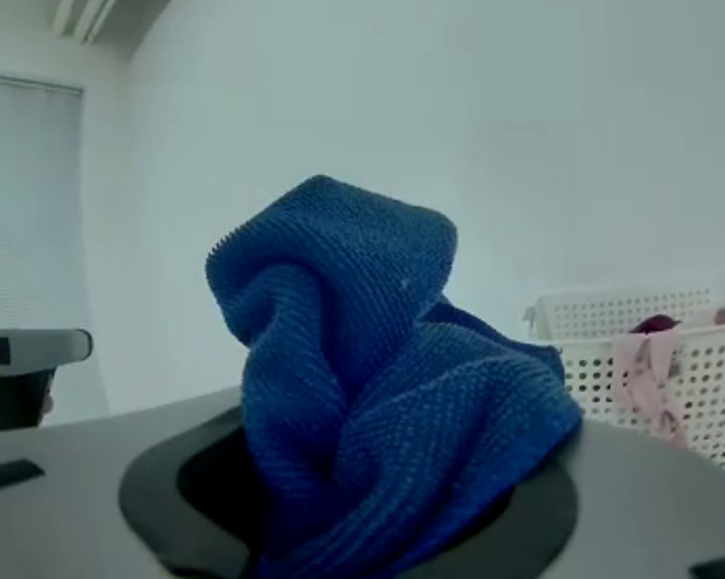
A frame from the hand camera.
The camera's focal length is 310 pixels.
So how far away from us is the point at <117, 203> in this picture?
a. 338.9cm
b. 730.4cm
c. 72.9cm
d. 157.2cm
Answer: d.
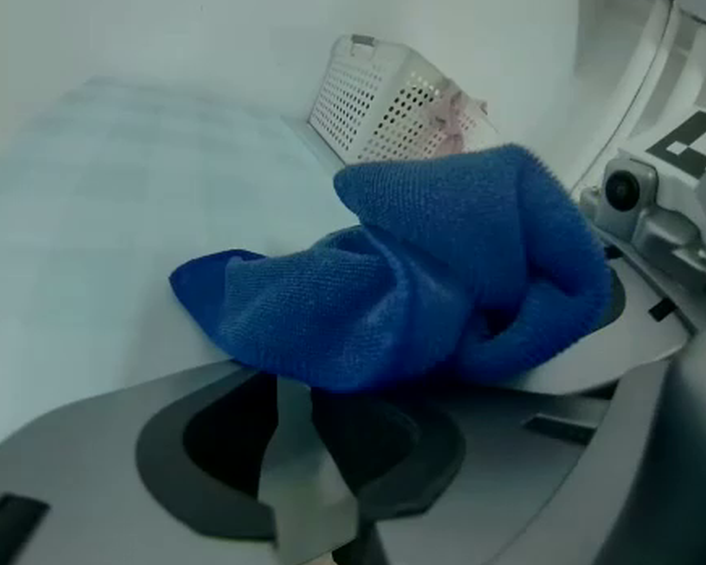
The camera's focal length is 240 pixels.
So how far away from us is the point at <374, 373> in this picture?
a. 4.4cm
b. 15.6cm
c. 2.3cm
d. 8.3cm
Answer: d.
